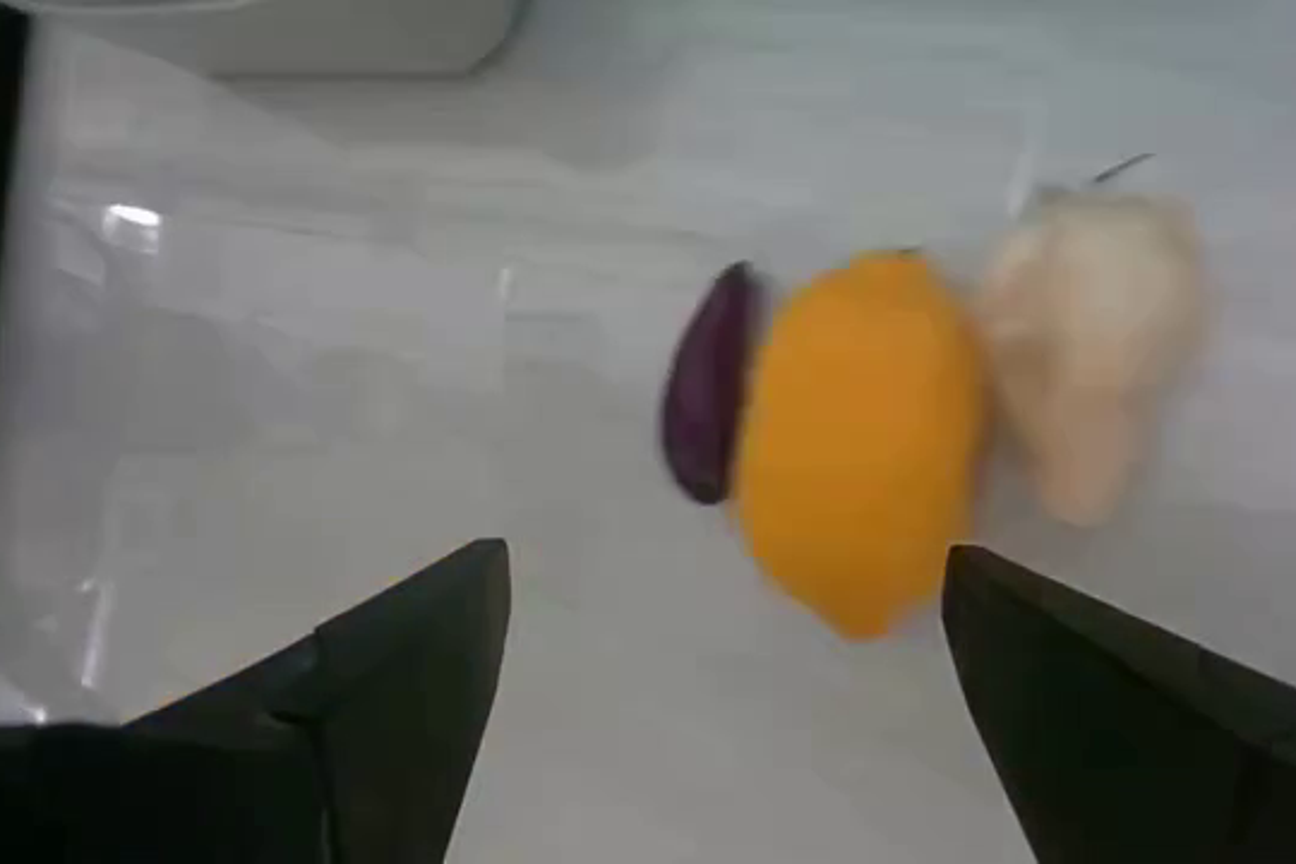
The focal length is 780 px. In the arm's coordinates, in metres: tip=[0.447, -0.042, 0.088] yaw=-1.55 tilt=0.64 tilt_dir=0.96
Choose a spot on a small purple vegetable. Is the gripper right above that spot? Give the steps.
Small purple vegetable: at (706, 416)
Going straight down, the gripper lands at: (840, 535)
Error right in the image ≈ -0.043 m
Error up in the image ≈ 0.024 m
Image right, in the arm's axes = (cos(yaw), sin(yaw)) = (cos(-1.55), sin(-1.55)) = (0.021, -1.000)
Image up, in the arm's axes = (-sin(yaw), cos(yaw)) = (1.000, 0.021)
Move = error right · image right + error up · image up = -0.043 · (0.021, -1.000) + 0.024 · (1.000, 0.021) = (0.023, 0.044) m
New position = tip + move = (0.447, -0.042) + (0.023, 0.044) = (0.470, 0.002) m
Length of the move = √(0.023² + 0.044²) = 0.050 m
Lined up (within 0.02 m)? 0.050 ≥ 0.02, so no
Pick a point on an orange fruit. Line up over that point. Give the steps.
Orange fruit: at (855, 438)
Going straight down, the gripper lands at: (840, 535)
Error right in the image ≈ 0.002 m
Error up in the image ≈ 0.018 m
Image right, in the arm's axes = (cos(yaw), sin(yaw)) = (cos(-1.55), sin(-1.55)) = (0.021, -1.000)
Image up, in the arm's axes = (-sin(yaw), cos(yaw)) = (1.000, 0.021)
Move = error right · image right + error up · image up = 0.002 · (0.021, -1.000) + 0.018 · (1.000, 0.021) = (0.018, -0.002) m
New position = tip + move = (0.447, -0.042) + (0.018, -0.002) = (0.465, -0.044) m
Length of the move = √(0.018² + (-0.002)²) = 0.018 m
Already lined up (within 0.02 m)? 0.018 < 0.02, so yes
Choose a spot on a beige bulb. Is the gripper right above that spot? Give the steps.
Beige bulb: at (1090, 342)
Going straight down, the gripper lands at: (840, 535)
Error right in the image ≈ 0.042 m
Error up in the image ≈ 0.035 m
Image right, in the arm's axes = (cos(yaw), sin(yaw)) = (cos(-1.55), sin(-1.55)) = (0.021, -1.000)
Image up, in the arm's axes = (-sin(yaw), cos(yaw)) = (1.000, 0.021)
Move = error right · image right + error up · image up = 0.042 · (0.021, -1.000) + 0.035 · (1.000, 0.021) = (0.036, -0.041) m
New position = tip + move = (0.447, -0.042) + (0.036, -0.041) = (0.483, -0.083) m
Length of the move = √(0.036² + (-0.041)²) = 0.055 m
Lined up (within 0.02 m)? 0.055 ≥ 0.02, so no
